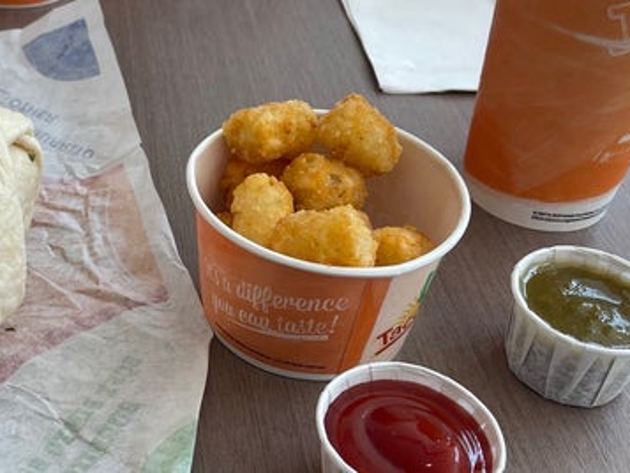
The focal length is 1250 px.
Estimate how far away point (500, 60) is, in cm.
46.7
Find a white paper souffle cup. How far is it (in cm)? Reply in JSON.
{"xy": [570, 353], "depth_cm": 39.7}
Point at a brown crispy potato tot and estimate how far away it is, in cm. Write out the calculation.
Location: (327, 237)
Edge pixels: (272, 233), (376, 244)
Size in the image = √((376 − 272)² + (244 − 233)²) = 105 px
Real size ≈ 3.3 cm
Distance = focal length × real size / size in the image = 1250 × 3.3 / 105 = 39.3 cm
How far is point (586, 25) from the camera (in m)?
0.432
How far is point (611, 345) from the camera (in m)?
0.398
